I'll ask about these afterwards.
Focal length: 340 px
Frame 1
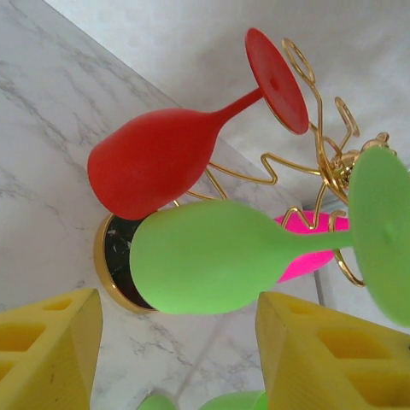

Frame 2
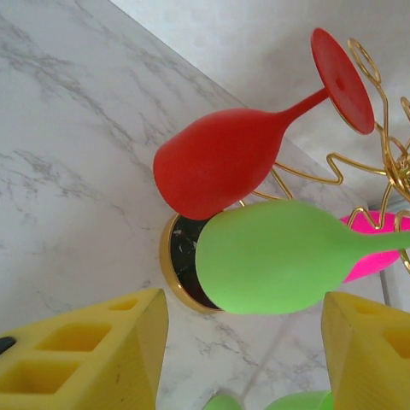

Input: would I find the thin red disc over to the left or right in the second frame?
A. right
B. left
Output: A.
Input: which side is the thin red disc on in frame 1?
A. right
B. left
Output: A.
